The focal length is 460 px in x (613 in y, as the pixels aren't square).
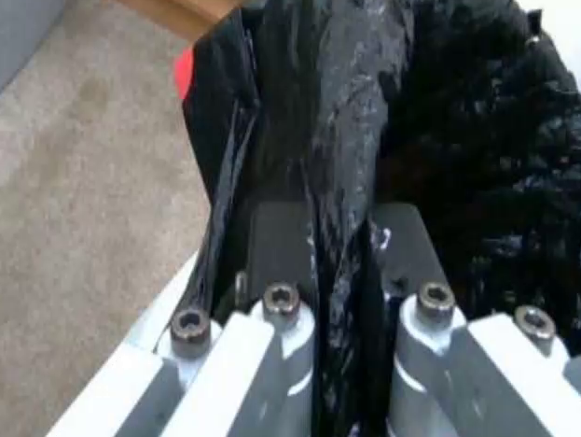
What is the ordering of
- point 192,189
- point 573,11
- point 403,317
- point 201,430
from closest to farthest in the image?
point 201,430, point 403,317, point 192,189, point 573,11

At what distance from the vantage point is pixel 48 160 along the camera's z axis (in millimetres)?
606

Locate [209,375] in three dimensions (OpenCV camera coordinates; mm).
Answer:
(-13, 19, 74)

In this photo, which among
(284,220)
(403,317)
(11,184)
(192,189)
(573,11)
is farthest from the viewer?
(573,11)

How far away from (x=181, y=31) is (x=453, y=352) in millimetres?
884

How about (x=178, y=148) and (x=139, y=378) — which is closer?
(x=139, y=378)

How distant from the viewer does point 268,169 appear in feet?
0.44

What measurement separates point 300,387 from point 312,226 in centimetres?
3.1

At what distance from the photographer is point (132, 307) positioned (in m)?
0.54

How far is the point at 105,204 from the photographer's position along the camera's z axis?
606 mm

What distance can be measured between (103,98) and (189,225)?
0.731 feet

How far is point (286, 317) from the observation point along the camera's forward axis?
8.9cm

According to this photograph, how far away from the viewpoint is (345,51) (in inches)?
4.78

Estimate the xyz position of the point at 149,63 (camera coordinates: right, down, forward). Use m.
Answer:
(-0.252, -0.207, 0.807)

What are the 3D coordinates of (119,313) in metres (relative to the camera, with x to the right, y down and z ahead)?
(-0.199, 0.082, 0.534)

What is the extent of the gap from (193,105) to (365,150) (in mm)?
82

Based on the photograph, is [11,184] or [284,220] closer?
[284,220]

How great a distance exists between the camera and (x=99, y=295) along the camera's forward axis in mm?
536

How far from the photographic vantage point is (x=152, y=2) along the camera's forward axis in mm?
861

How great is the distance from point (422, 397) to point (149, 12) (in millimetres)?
900

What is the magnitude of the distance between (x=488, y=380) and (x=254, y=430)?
0.04 m

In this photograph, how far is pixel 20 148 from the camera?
1.961 ft

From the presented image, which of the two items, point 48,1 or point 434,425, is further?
point 48,1
